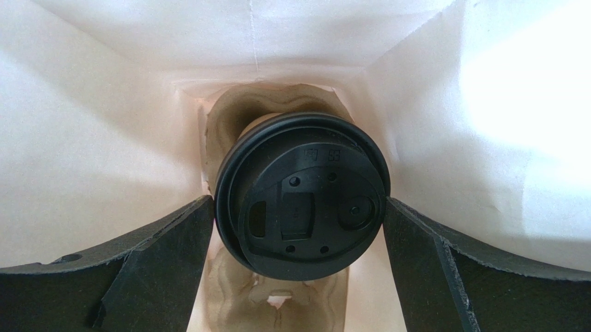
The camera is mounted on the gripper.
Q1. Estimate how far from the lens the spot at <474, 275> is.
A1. Around 72 millimeters

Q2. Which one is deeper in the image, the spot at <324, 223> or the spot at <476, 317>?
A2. The spot at <324, 223>

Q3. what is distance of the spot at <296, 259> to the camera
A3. Around 139 millimeters

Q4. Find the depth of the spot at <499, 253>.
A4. Around 82 millimeters

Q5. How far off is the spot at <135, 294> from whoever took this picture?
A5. Around 79 millimeters

